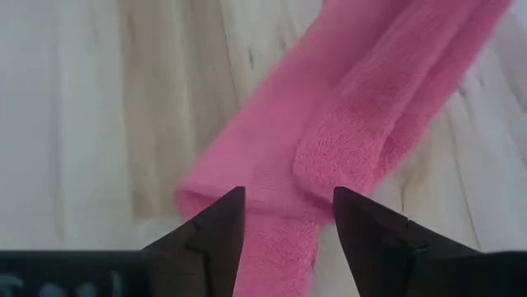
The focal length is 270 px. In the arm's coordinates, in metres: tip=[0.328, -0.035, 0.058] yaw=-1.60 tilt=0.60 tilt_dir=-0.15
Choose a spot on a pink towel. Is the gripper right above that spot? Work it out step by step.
Pink towel: pixel (328, 126)
Where the gripper would land: (273, 201)
Gap right in the picture: about 0.034 m
Gap up in the picture: about 0.047 m
Picture right, in the arm's axes = (cos(yaw), sin(yaw)) = (cos(-1.60), sin(-1.60)) = (-0.029, -1.000)
Picture up, in the arm's axes = (-sin(yaw), cos(yaw)) = (1.000, -0.029)
Move = gap right * picture right + gap up * picture up = 0.034 * (-0.029, -1.000) + 0.047 * (1.000, -0.029) = (0.046, -0.035) m
Target = tip + move = (0.328, -0.035) + (0.046, -0.035) = (0.374, -0.070) m
Length of the move = sqrt(0.046^2 + (-0.035)^2) = 0.058 m
Lined up (within 0.02 m)? 0.058 >= 0.02, so no
